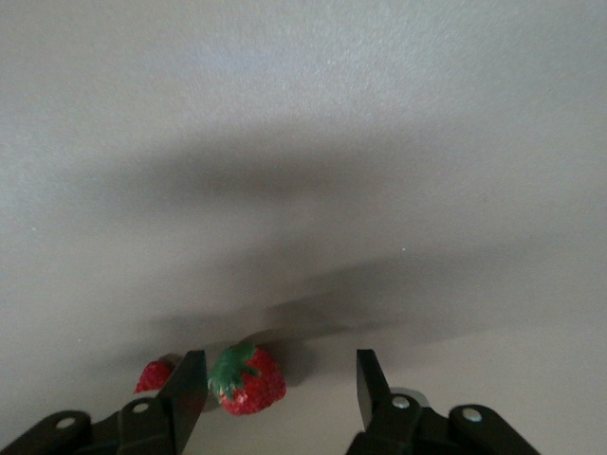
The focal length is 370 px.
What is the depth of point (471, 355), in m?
0.183
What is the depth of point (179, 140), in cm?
15.4
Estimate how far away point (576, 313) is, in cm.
17.4
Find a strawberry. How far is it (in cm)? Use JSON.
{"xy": [245, 378], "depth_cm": 16.5}
